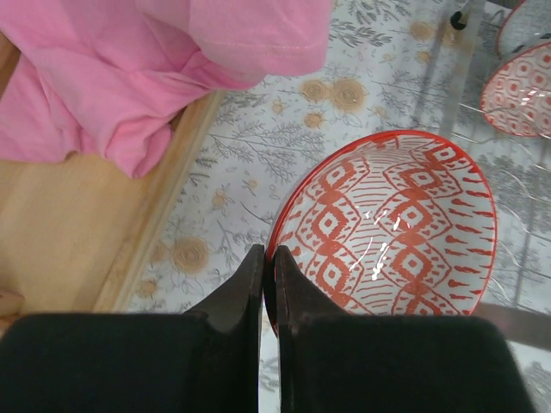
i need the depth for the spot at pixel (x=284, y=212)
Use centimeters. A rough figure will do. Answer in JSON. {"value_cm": 13}
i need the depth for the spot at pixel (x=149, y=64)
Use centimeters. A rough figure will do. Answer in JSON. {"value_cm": 33}
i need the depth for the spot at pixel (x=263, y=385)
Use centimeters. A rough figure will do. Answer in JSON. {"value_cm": 34}
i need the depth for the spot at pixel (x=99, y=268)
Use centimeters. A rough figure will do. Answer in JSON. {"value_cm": 34}
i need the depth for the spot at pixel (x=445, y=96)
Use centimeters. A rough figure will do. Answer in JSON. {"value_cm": 42}
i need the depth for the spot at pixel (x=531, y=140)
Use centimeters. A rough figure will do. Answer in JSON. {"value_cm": 42}
